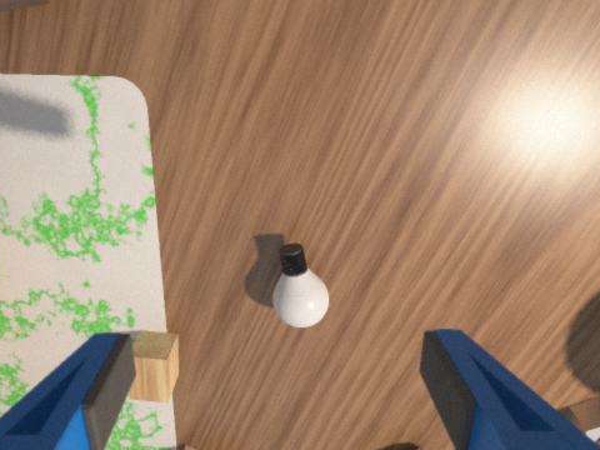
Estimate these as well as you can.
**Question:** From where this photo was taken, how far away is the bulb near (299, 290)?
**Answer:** Estimated at 8.0 in.

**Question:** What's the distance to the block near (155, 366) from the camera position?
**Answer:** Somewhere near 8.7 in.

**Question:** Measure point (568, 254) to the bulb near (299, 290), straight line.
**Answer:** Best guess: 5.2 in.

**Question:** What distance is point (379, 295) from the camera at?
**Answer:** 9.1 in or so.

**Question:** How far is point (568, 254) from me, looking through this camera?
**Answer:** That's 8.8 in.

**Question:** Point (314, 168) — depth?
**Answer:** Estimated at 8.1 in.

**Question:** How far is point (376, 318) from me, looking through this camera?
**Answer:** About 9.3 in.

